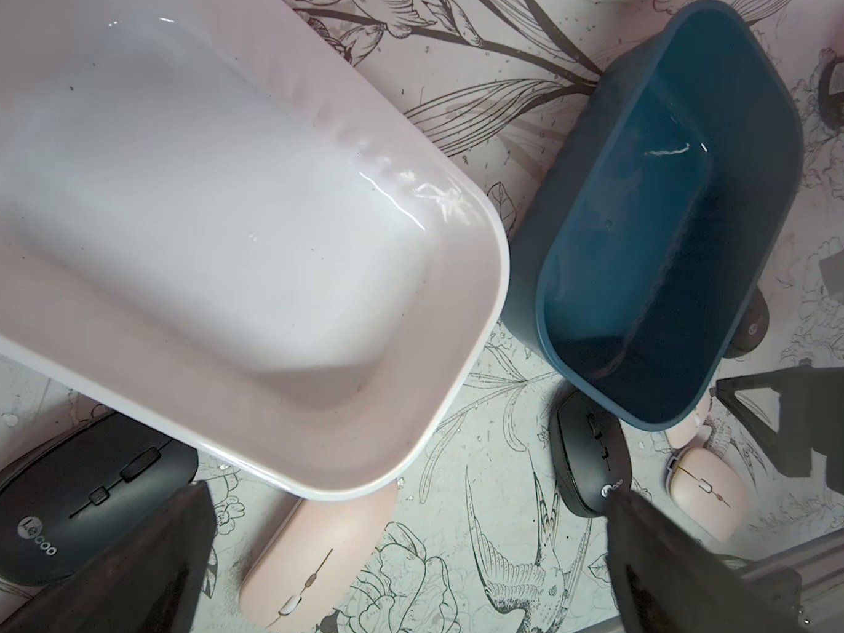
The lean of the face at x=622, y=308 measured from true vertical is 88 degrees.
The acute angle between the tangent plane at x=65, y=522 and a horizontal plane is 5 degrees.
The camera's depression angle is 66 degrees.
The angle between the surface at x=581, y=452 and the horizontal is 5 degrees.
